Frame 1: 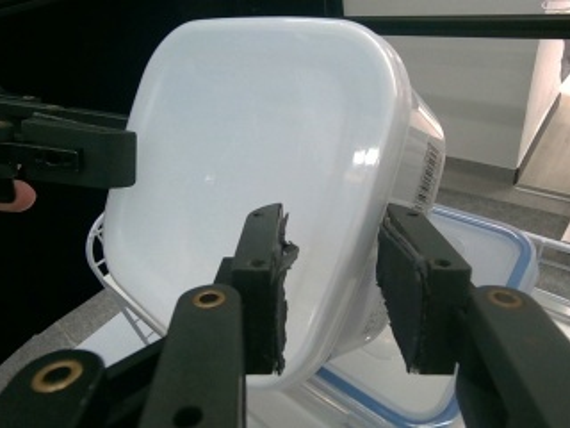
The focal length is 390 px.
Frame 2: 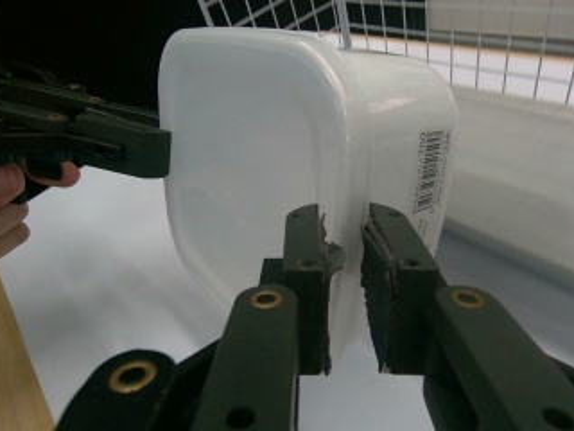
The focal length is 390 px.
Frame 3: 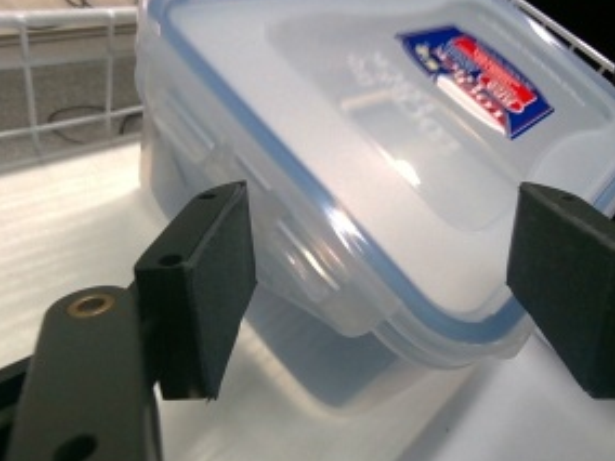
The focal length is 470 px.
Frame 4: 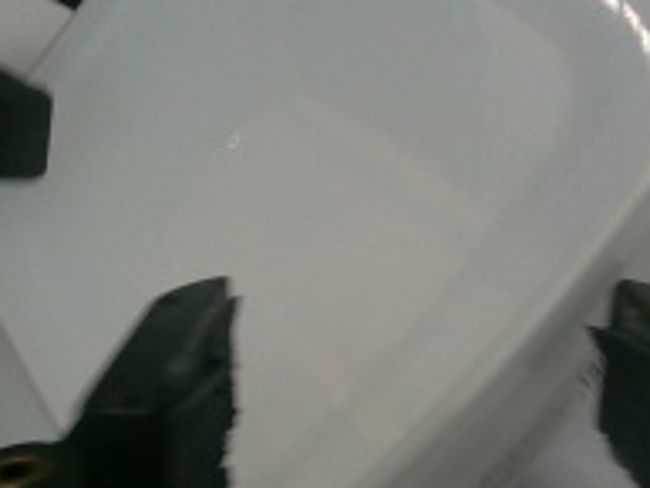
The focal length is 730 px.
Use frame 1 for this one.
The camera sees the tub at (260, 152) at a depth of 0.14 metres.
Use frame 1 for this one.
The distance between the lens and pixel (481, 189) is 1.58 metres.
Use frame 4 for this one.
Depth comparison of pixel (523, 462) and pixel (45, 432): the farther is pixel (45, 432).
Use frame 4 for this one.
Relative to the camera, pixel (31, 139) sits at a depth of 0.13 metres.
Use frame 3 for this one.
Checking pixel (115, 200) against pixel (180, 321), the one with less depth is pixel (180, 321).
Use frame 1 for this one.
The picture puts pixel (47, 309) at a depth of 1.22 metres.
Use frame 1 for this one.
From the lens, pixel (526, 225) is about 1.39 metres away.
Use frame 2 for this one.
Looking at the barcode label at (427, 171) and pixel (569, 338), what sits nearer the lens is the barcode label at (427, 171).
